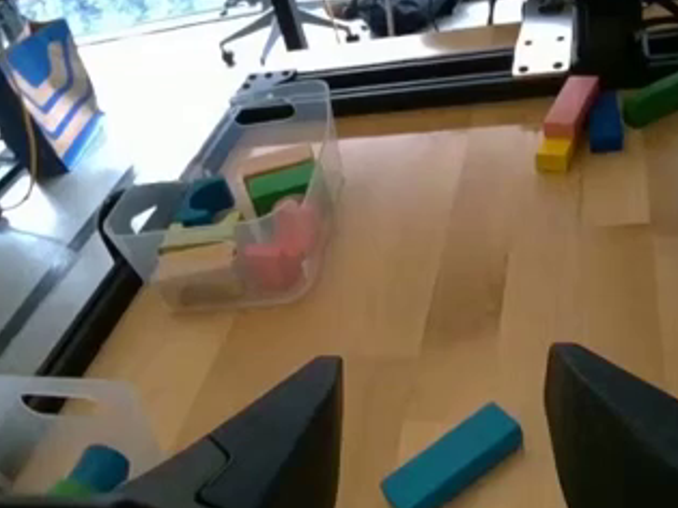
Euclidean point (9, 78)–the blue block at pixel (450, 461): 2.75 metres
depth of point (156, 54): 3.57 metres
point (9, 78) depth: 2.65 metres
point (386, 162) or the blue block at pixel (450, 461) farther away: point (386, 162)
farther target (point (173, 16), point (18, 76)): point (173, 16)
sensor-to-point (366, 237) distance: 0.54 metres
